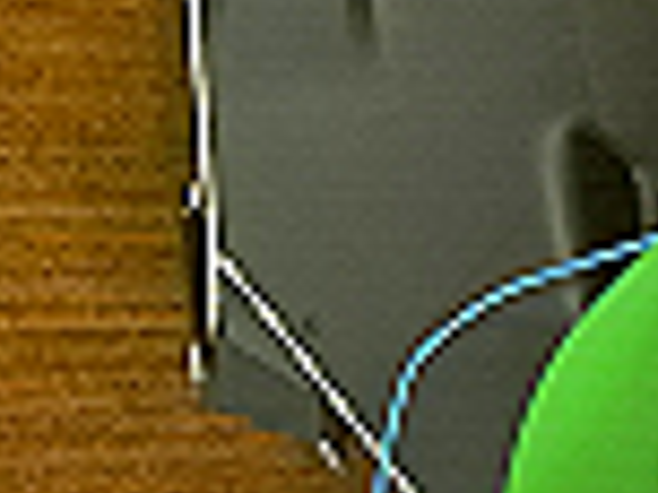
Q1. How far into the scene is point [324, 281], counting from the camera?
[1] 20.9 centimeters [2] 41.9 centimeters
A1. 2

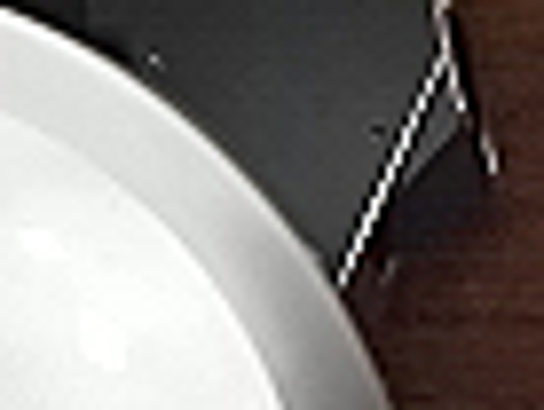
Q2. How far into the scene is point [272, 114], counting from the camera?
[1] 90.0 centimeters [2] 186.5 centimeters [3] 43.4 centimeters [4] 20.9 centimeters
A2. 3

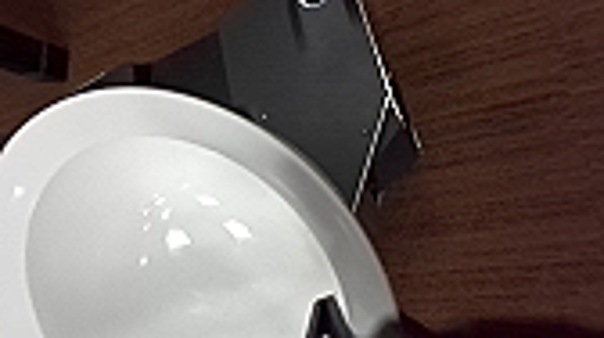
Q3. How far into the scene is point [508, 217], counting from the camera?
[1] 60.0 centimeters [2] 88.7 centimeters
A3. 1

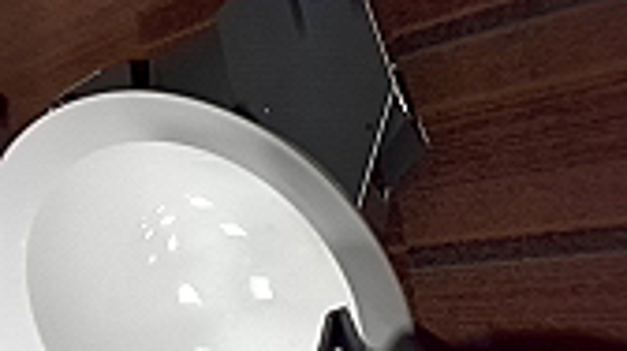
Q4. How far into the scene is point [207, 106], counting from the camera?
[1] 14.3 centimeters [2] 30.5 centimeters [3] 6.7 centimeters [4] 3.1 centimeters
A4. 1

